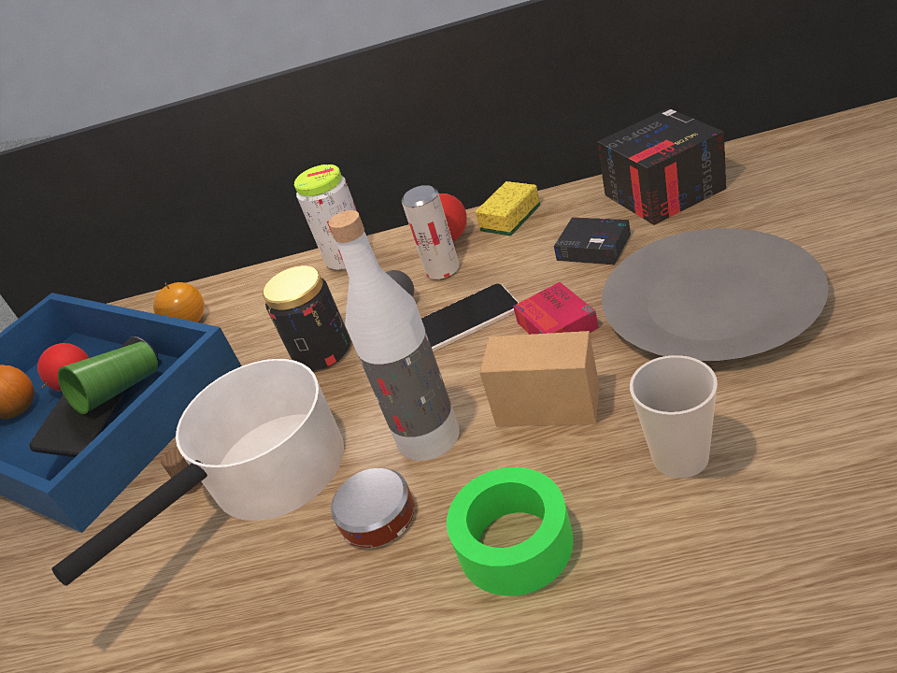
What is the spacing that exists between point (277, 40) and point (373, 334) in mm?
3675

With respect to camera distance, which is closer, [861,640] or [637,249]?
[861,640]

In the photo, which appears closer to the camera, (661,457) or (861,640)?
(861,640)

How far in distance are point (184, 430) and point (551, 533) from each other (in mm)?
447

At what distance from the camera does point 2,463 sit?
0.970m

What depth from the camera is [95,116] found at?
15.521 feet

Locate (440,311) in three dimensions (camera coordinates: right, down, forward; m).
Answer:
(-0.011, -0.034, 1.096)

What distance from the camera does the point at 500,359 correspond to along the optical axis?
0.866 metres

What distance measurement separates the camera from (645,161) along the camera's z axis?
1.099 meters

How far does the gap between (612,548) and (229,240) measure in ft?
3.679

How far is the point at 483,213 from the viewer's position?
47.91 inches

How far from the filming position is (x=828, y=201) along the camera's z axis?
1.080 metres

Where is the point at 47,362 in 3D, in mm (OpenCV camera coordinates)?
(-577, 37, 1138)

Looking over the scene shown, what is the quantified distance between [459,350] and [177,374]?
0.369 m

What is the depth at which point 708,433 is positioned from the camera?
2.486 ft

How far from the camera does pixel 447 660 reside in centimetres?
70.5

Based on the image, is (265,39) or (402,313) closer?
(402,313)
